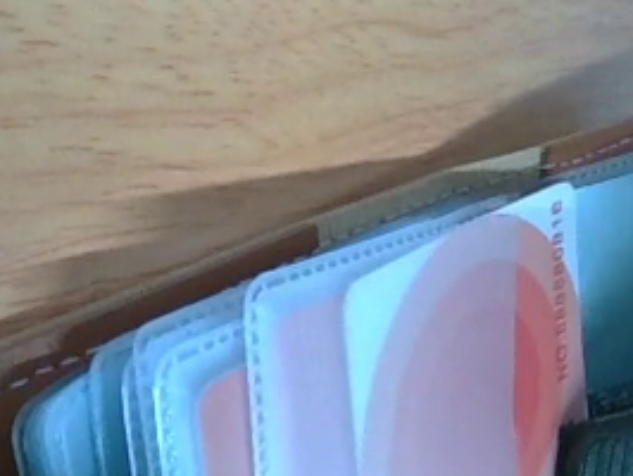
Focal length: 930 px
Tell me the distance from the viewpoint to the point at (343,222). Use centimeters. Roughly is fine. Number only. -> 12
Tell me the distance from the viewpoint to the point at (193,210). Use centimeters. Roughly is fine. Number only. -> 10
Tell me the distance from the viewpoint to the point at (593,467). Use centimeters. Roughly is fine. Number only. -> 14
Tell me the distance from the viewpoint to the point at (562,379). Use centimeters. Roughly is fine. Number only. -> 14
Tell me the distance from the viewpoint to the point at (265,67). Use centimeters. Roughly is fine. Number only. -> 11
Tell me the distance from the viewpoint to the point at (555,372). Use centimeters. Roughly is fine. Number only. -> 14
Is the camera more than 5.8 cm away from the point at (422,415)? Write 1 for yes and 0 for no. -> 1
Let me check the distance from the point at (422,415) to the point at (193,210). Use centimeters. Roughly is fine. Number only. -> 4
